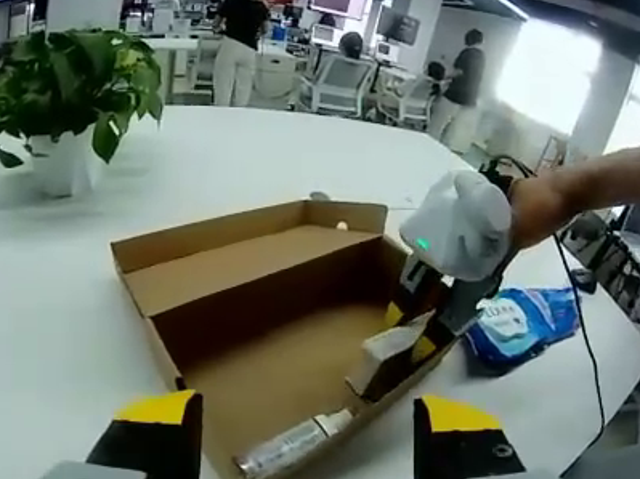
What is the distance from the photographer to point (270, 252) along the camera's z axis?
389 mm

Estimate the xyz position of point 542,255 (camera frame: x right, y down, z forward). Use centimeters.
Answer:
(54.1, 3.7, 69.1)

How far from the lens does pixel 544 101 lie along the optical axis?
3.674m

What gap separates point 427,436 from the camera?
0.080 metres

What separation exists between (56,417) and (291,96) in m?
3.121

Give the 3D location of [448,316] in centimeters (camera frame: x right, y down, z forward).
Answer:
(11.6, 6.9, 28.4)

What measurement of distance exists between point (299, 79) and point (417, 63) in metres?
3.269

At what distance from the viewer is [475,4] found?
420.6 cm

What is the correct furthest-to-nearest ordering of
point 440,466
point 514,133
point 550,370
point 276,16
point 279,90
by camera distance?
1. point 276,16
2. point 514,133
3. point 279,90
4. point 550,370
5. point 440,466

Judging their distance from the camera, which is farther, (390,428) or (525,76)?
(525,76)

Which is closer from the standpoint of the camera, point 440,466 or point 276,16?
point 440,466

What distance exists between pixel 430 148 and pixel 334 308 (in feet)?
2.991

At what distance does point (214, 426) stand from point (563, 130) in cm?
493.9

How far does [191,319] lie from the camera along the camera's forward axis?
27.5 cm

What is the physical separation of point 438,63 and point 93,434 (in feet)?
11.026

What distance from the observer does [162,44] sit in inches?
99.23

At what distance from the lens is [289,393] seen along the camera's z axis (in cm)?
30.6

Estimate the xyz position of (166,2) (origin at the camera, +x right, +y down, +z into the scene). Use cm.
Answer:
(-235.0, -370.6, 388.1)

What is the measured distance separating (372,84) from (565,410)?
12.112 ft

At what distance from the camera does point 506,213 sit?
0.659ft

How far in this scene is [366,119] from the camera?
345.7 centimetres

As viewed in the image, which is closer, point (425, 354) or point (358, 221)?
point (425, 354)

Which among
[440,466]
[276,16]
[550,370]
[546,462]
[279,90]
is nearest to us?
[440,466]
